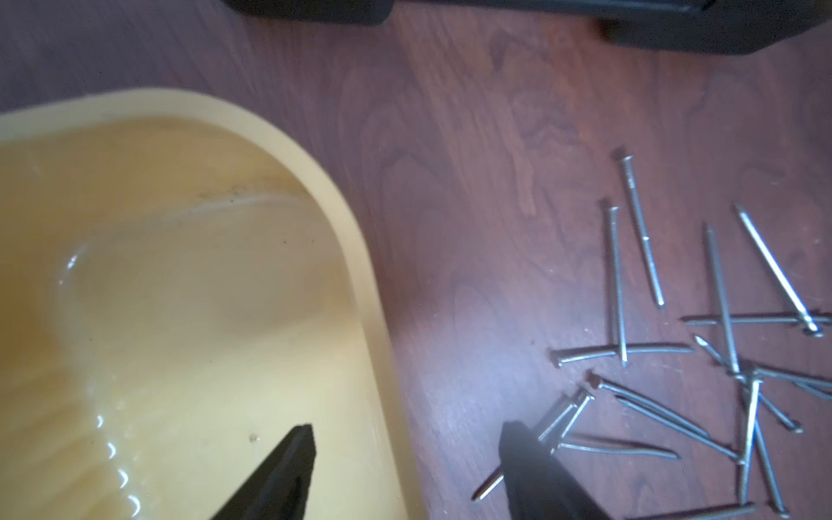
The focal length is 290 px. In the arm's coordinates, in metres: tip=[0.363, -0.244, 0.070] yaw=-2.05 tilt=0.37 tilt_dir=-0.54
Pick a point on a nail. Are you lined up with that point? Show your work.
Nail: pixel (625, 161)
Spot straight below the gripper: (407, 363)
Gap right in the image ≈ 0.106 m
Gap up in the image ≈ 0.093 m
Image right, in the arm's axes = (cos(yaw), sin(yaw)) = (cos(-2.05), sin(-2.05)) = (-0.461, -0.887)
Image up, in the arm's axes = (-sin(yaw), cos(yaw)) = (0.887, -0.461)
Move = gap right * image right + gap up * image up = 0.106 * (-0.461, -0.887) + 0.093 * (0.887, -0.461) = (0.034, -0.137) m
Goal = tip + move = (0.363, -0.244) + (0.034, -0.137) = (0.397, -0.381) m
Length of the move = sqrt(0.034^2 + (-0.137)^2) = 0.141 m
Lined up (within 0.02 m)? 0.141 >= 0.02, so no
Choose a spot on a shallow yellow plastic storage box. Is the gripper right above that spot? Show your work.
Shallow yellow plastic storage box: pixel (192, 320)
Spot straight below the gripper: (407, 363)
Gap right in the image ≈ -0.104 m
Gap up in the image ≈ 0.024 m
Image right, in the arm's axes = (cos(yaw), sin(yaw)) = (cos(-2.05), sin(-2.05)) = (-0.461, -0.887)
Image up, in the arm's axes = (-sin(yaw), cos(yaw)) = (0.887, -0.461)
Move = gap right * image right + gap up * image up = -0.104 * (-0.461, -0.887) + 0.024 * (0.887, -0.461) = (0.069, 0.081) m
Goal = tip + move = (0.363, -0.244) + (0.069, 0.081) = (0.432, -0.163) m
Length of the move = sqrt(0.069^2 + 0.081^2) = 0.106 m
Lined up (within 0.02 m)? 0.106 >= 0.02, so no
